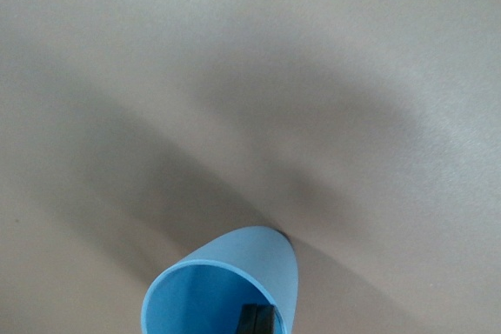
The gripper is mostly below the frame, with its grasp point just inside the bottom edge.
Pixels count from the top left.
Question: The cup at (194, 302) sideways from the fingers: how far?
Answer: Left: 4.4 cm.

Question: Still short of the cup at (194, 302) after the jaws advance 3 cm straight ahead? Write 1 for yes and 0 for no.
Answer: 1

